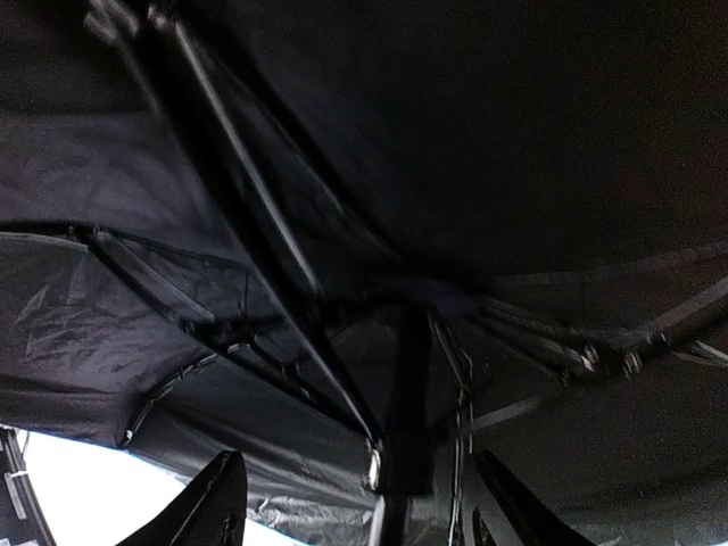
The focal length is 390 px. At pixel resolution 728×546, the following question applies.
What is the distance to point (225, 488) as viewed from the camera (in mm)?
81

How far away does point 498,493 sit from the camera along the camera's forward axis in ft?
0.237

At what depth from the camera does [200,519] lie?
2.59 inches

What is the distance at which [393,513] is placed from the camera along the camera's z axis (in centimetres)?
9.5
